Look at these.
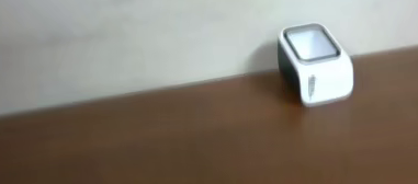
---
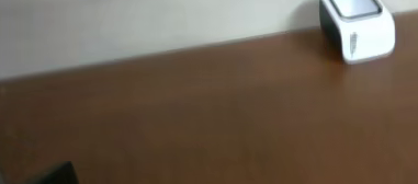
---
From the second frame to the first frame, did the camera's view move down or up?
up
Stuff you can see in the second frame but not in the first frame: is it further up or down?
down
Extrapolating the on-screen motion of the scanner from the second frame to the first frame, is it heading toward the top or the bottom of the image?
the bottom
